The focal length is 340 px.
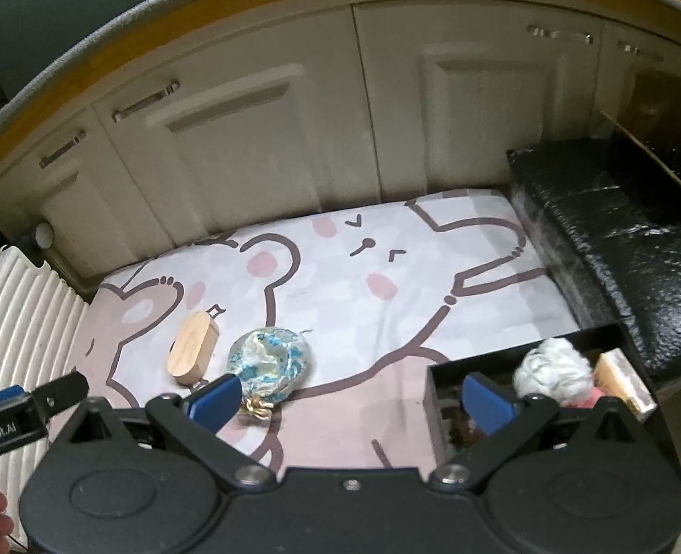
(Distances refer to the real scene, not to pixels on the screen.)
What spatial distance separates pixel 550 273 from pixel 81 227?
2.370ft

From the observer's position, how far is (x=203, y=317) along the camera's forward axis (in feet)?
1.283

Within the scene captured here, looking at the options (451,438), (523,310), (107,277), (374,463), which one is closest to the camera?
(451,438)

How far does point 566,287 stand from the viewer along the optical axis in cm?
32.9

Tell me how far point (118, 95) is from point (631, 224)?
0.637 metres

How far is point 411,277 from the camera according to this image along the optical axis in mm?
400

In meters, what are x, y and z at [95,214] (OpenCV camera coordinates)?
(-0.406, -0.107, 0.453)

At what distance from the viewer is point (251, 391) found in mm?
307

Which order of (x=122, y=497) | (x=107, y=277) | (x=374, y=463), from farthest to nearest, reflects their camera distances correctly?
(x=107, y=277), (x=374, y=463), (x=122, y=497)

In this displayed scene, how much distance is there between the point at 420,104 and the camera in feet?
1.268

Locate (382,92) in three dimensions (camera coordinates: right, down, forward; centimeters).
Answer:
(4.9, -22.6, 37.3)

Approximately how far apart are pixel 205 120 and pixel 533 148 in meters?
0.444

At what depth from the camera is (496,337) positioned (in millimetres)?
325

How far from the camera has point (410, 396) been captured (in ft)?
0.992

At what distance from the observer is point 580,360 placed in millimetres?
209

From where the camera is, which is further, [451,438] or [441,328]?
[441,328]

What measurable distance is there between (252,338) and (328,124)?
0.902 feet

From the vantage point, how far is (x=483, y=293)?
36.5 centimetres

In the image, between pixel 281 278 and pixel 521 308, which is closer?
pixel 521 308

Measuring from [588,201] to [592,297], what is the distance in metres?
0.124

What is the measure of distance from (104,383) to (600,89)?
2.759ft

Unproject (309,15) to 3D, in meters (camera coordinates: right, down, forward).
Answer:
(-0.037, -0.285, 0.292)

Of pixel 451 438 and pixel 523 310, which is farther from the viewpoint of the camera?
pixel 523 310
